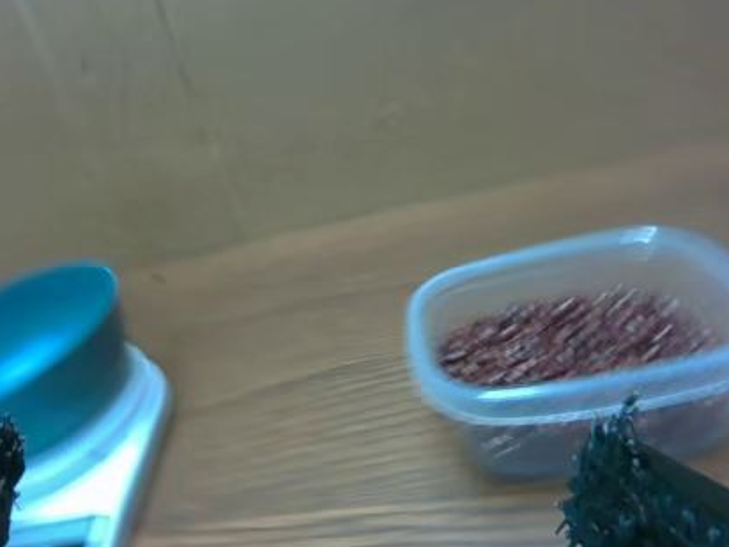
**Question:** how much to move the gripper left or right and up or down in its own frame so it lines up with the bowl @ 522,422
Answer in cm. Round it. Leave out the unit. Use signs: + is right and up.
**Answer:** (9, -10)

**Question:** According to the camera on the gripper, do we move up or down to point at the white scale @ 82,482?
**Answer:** down

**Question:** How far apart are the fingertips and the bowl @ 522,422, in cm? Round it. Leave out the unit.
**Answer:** 18

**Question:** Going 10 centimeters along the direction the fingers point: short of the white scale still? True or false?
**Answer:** true

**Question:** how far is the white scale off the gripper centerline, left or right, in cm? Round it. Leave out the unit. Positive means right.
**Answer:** -13

